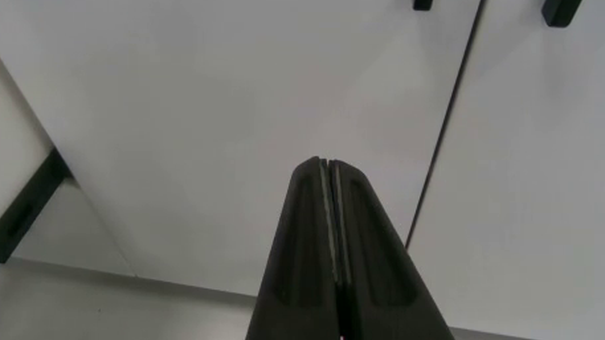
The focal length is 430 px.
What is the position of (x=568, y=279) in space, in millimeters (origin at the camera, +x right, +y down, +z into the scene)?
(299, 124, 486)

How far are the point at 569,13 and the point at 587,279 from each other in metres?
0.350

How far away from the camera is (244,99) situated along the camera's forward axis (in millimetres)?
377

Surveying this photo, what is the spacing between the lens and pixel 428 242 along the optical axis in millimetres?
487

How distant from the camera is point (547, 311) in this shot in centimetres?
53.8

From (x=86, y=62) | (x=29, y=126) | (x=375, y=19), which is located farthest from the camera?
(x=29, y=126)

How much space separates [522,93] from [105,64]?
33.6 centimetres

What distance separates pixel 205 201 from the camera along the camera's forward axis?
493 millimetres

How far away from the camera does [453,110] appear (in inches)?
13.84

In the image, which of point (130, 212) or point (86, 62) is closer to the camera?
point (86, 62)

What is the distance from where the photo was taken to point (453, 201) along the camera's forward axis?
16.87 inches

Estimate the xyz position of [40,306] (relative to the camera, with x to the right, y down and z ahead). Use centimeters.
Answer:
(-46.0, 24.0, 74.2)

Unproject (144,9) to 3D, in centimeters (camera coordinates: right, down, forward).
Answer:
(-11.7, -11.9, 32.5)

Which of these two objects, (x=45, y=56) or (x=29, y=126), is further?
(x=29, y=126)

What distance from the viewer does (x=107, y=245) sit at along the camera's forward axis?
610mm

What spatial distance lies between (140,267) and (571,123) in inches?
22.51

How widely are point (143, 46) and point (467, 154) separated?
0.941 feet

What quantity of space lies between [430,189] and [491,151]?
0.071 meters

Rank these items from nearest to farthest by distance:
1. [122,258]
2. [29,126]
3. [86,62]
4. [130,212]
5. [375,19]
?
[375,19], [86,62], [29,126], [130,212], [122,258]

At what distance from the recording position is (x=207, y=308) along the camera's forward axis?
0.734m

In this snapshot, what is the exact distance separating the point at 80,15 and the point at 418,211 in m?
0.353

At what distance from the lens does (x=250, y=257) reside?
56.9cm

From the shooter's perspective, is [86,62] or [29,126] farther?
[29,126]
